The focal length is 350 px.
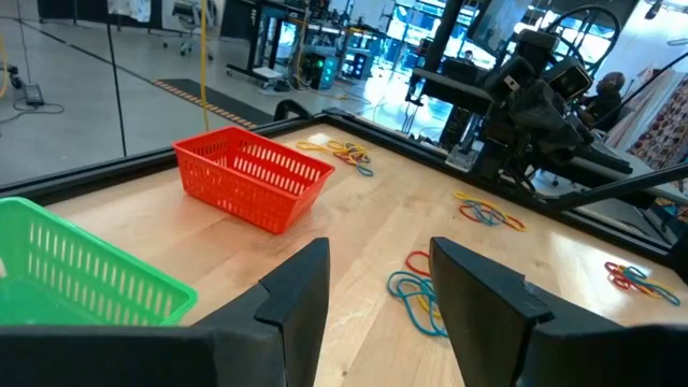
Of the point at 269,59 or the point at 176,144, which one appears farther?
the point at 269,59

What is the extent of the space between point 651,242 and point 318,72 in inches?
164.95

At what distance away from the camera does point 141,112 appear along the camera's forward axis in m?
2.681

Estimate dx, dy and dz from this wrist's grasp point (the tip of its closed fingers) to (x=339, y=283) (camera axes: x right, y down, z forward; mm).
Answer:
(-17, 63, 224)

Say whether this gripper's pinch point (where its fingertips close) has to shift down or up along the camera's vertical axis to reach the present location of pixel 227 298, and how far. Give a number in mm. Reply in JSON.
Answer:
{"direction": "down", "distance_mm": 62}

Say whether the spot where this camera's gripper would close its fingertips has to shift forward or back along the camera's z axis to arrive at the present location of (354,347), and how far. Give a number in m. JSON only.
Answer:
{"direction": "forward", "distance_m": 0.163}

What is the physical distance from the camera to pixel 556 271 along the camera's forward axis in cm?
48.1

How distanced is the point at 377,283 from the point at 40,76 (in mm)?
3544

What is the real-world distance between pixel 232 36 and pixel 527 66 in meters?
5.393

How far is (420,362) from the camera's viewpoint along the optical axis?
0.277 metres

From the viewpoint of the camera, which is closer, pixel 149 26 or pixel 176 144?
pixel 176 144

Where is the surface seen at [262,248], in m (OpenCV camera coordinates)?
(-0.083, 0.051, 0.345)

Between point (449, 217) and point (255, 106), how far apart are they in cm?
335.0

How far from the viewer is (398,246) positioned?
1.382ft

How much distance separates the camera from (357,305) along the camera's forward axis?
0.313 m

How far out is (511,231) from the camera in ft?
1.822

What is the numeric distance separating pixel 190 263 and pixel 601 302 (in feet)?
1.597

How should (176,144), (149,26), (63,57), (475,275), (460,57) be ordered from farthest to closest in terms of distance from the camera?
(149,26) > (63,57) > (460,57) > (176,144) > (475,275)

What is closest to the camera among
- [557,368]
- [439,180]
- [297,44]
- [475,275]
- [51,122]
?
[557,368]

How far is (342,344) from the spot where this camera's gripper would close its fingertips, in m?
0.189

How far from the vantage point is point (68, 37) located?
378.2 cm

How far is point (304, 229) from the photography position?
0.396m

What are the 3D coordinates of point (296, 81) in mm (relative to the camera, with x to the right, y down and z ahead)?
(-654, -1496, 4493)

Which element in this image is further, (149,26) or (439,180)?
(149,26)

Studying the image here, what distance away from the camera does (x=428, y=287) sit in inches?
14.38

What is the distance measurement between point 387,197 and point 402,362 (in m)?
0.293

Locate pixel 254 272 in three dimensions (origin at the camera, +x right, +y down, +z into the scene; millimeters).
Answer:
(-83, 68, 313)
